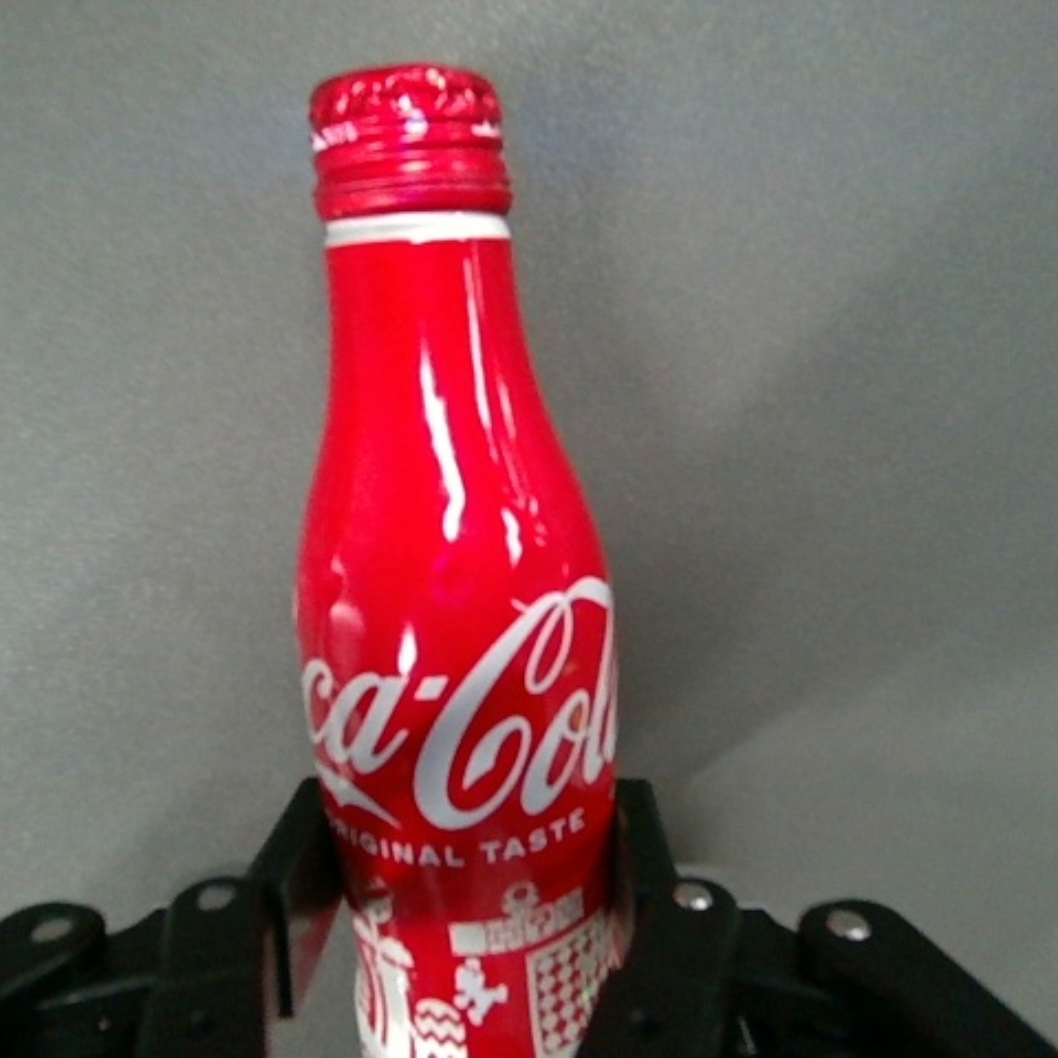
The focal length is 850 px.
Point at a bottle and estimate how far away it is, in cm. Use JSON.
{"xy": [452, 607], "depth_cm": 11.0}
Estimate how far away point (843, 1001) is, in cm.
9.3
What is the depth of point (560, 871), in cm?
12.6
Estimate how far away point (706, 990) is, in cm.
8.2
